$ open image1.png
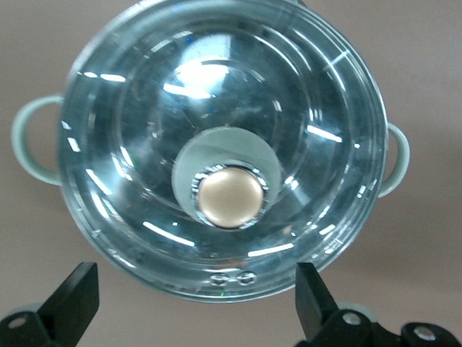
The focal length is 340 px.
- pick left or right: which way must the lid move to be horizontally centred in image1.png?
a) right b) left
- a
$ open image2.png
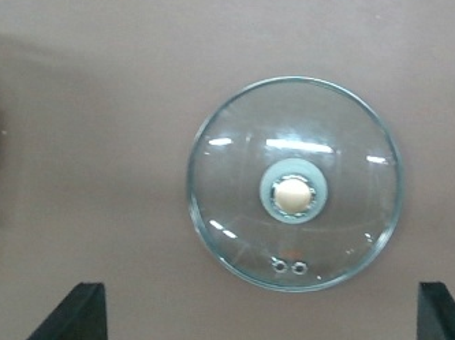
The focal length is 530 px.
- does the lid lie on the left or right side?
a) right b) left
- a
